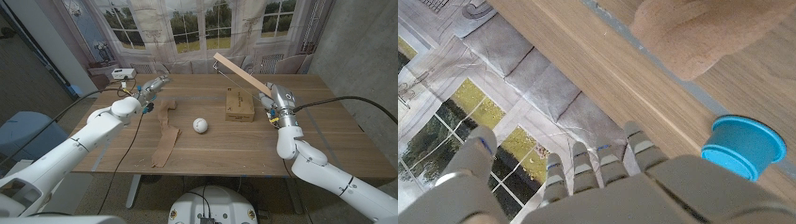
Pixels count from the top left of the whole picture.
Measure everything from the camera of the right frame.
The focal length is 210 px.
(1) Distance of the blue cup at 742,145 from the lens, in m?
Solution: 0.271 meters.
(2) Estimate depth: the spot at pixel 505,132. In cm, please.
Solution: 50.4 centimeters.
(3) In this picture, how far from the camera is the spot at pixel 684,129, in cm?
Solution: 38.3 centimeters.
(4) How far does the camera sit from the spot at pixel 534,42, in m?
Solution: 0.562 meters.
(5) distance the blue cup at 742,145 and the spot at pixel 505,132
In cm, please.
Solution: 45.9 centimeters.
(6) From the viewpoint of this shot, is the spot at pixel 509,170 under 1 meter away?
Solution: Yes.
